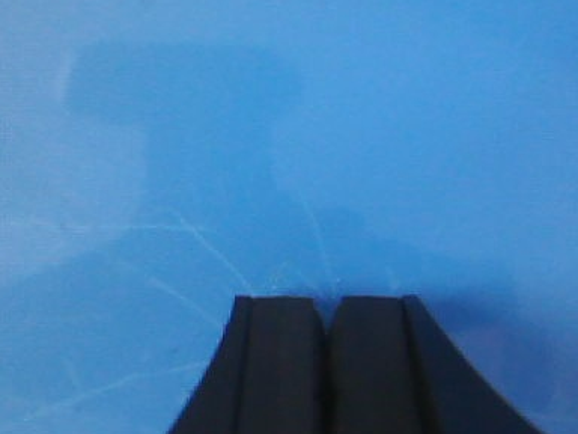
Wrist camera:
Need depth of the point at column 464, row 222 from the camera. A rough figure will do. Its depth is about 0.13 meters.
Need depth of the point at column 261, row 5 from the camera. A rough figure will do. Its depth is about 0.13 meters.
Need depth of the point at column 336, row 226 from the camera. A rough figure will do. Its depth is about 0.13 meters.
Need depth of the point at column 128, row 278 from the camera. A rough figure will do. Its depth is about 0.13 meters.
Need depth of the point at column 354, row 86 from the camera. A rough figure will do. Its depth is about 0.13 meters.
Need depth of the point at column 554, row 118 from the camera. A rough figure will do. Its depth is about 0.13 meters.
